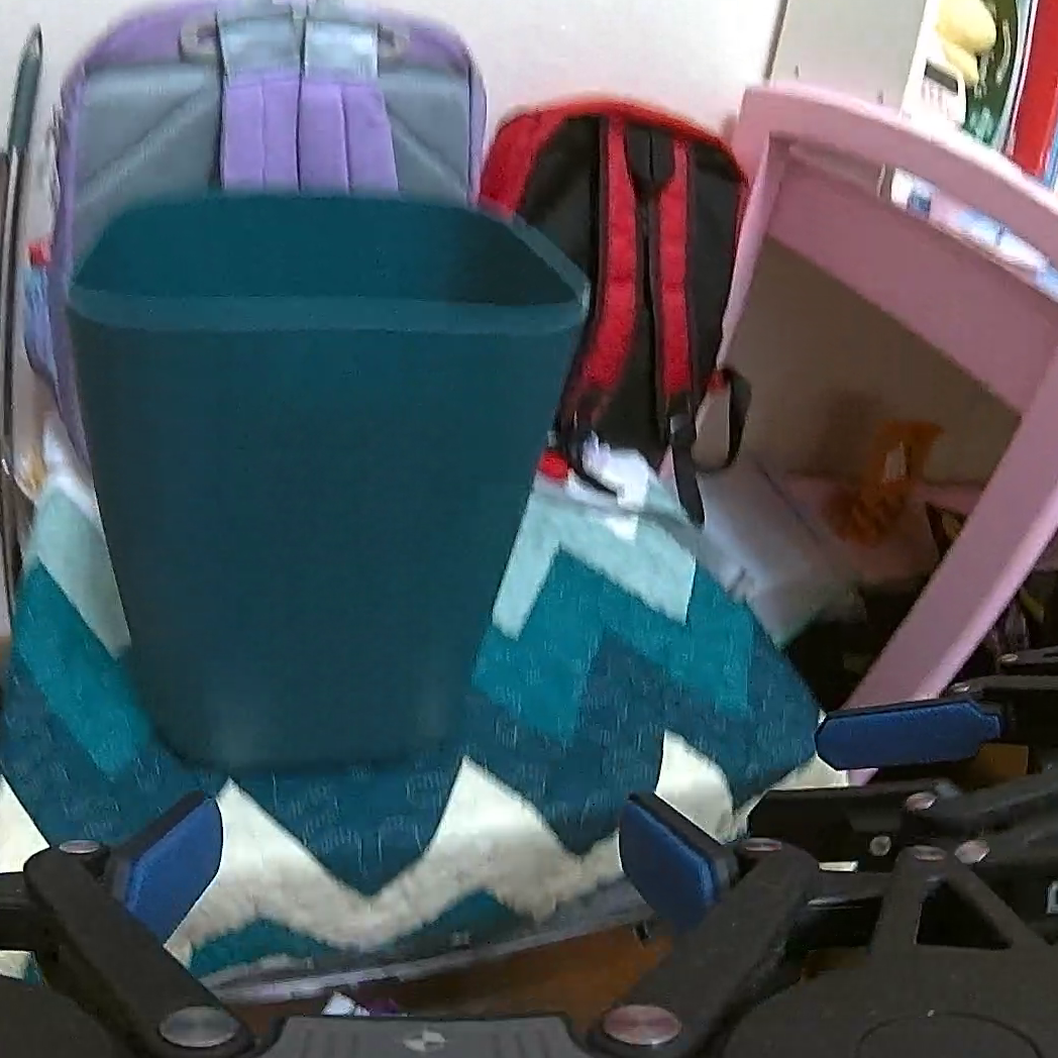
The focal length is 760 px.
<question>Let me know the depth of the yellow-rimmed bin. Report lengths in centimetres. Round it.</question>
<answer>I don't see the yellow-rimmed bin anywhere in the frame.</answer>
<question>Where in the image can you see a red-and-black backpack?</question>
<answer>623,254</answer>
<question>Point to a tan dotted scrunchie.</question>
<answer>No tan dotted scrunchie in view, so I can't say.</answer>
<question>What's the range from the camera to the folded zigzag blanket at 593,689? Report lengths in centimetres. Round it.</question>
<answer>54 centimetres</answer>
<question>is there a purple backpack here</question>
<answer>Yes</answer>
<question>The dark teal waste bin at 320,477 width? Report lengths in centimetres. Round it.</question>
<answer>19 centimetres</answer>
